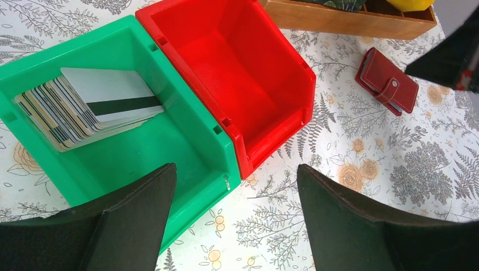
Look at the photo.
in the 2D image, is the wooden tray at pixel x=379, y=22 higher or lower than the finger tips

higher

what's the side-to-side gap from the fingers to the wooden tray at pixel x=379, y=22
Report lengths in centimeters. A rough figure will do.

right 23 centimeters

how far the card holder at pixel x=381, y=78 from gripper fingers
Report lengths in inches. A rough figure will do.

approx. 14 inches

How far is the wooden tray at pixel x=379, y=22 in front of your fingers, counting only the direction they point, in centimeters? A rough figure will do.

approx. 31 centimeters

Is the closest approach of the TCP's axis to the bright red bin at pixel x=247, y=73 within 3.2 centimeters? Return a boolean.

false

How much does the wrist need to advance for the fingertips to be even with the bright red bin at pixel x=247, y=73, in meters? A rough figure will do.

approx. 0.19 meters

